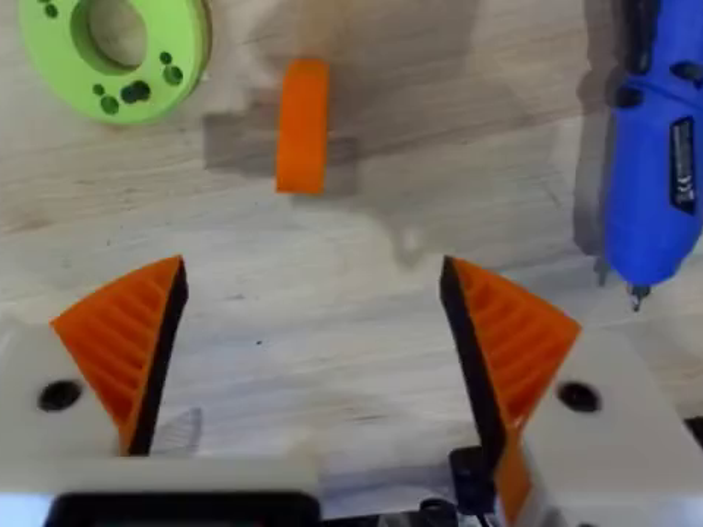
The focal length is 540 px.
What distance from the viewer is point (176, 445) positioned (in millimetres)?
418

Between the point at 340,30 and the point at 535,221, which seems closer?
the point at 340,30

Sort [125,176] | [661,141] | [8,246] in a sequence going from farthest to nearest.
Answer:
[8,246] > [125,176] > [661,141]

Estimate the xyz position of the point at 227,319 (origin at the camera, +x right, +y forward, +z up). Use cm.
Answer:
(-8.4, 35.8, -3.8)

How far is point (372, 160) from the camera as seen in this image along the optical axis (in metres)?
0.305

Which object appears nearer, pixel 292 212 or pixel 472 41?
pixel 472 41

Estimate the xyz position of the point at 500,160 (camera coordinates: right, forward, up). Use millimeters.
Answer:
(83, 307, 58)

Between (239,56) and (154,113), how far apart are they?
0.053 meters

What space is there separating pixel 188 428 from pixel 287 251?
17.8cm

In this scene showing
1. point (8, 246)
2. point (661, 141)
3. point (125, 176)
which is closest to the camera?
point (661, 141)

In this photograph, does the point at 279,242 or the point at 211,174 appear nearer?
the point at 211,174

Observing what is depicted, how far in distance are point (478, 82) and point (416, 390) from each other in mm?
216

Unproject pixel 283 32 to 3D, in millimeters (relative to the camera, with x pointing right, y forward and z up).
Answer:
(-35, 270, 118)

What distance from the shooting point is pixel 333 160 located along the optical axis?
0.304 meters

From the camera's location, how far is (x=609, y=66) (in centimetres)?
28.4

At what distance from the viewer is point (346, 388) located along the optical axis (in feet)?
1.280

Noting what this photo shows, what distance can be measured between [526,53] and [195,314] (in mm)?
252

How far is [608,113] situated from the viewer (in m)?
0.296

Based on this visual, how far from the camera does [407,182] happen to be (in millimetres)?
312

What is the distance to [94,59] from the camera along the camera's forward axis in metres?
0.261

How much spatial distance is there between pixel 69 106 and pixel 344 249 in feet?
0.581

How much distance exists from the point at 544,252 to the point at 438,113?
11.2 cm

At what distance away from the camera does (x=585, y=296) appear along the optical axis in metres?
0.355
